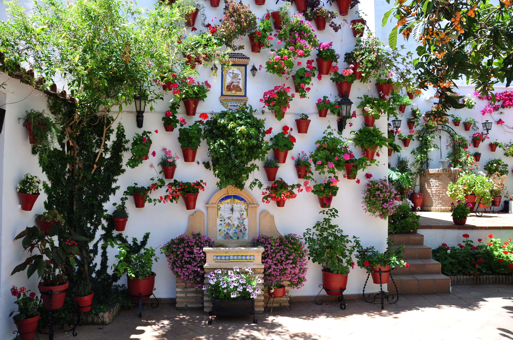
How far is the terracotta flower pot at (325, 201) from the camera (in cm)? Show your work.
Edge pixels: (318, 197), (333, 197)
Real size ≈ 25.5 cm
Size in pixels = 333 - 318 = 15 px
Focal length ≈ 360 px
Distance = focal length * real size / size in pixels = 360 * 25.5 / 15 = 612.0 cm
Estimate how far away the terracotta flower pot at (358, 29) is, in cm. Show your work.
Edge pixels: (356, 19), (356, 37)
Real size ≈ 31.8 cm
Size in pixels = 37 - 19 = 18 px
Distance = focal length * real size / size in pixels = 360 * 31.8 / 18 = 636.0 cm
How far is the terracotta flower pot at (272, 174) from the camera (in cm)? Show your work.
Edge pixels: (263, 168), (278, 168)
Real size ≈ 24.7 cm
Size in pixels = 278 - 263 = 15 px
Distance = focal length * real size / size in pixels = 360 * 24.7 / 15 = 592.8 cm
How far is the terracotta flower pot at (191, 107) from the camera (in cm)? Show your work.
Edge pixels: (191, 98), (191, 115)
Real size ≈ 28.0 cm
Size in pixels = 115 - 98 = 17 px
Distance = focal length * real size / size in pixels = 360 * 28.0 / 17 = 592.9 cm
